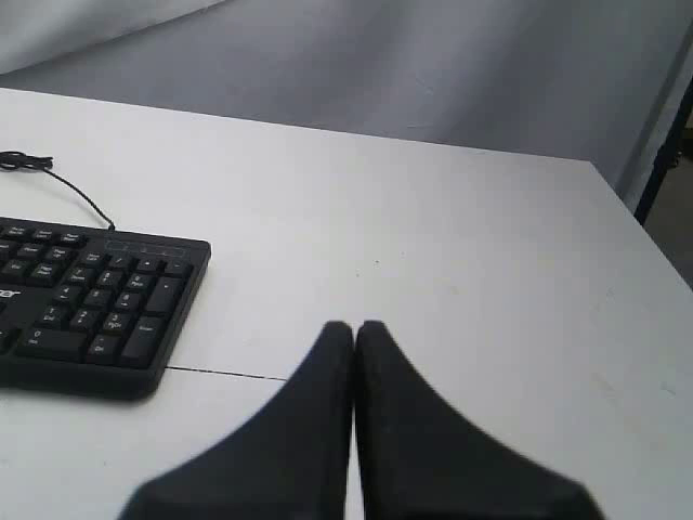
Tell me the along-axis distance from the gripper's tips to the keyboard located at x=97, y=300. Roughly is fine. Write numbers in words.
two hundred nine millimetres
